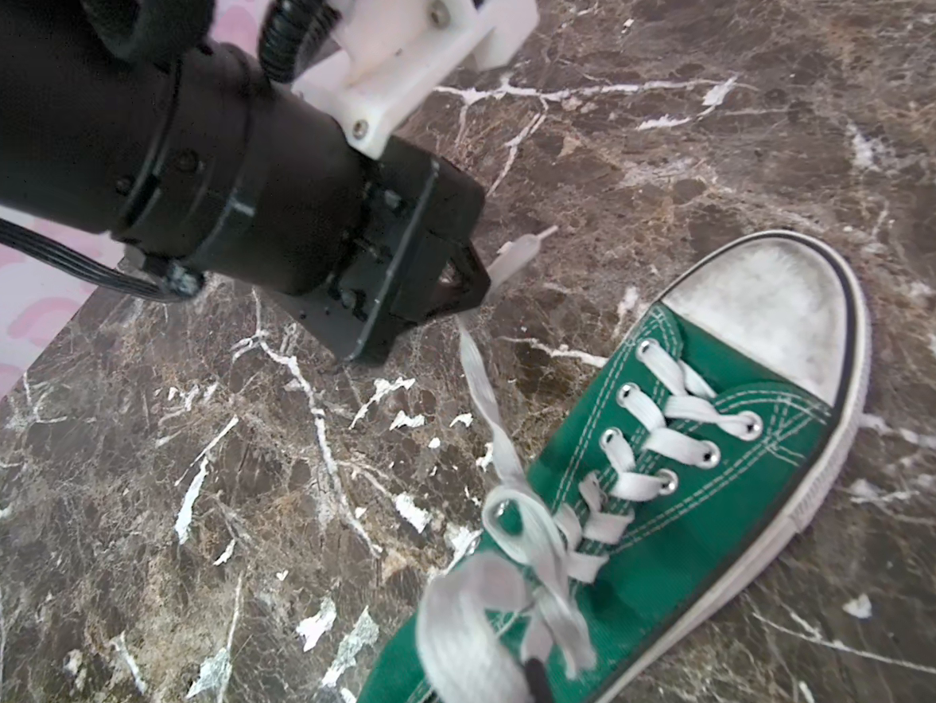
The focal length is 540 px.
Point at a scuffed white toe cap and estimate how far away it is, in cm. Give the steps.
Position in the image: (769, 295)
Endpoints: (745, 355), (814, 240)
Size in pixels = sqrt((814 - 745)^2 + (355 - 240)^2) = 134 px
Real size: about 5.1 cm
Depth = focal length * real size / size in pixels = 540 * 5.1 / 134 = 20.6 cm
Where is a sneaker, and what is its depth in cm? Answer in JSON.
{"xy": [684, 471], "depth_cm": 19.3}
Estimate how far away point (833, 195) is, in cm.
24.9
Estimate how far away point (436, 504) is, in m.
0.264
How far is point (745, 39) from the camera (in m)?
0.310
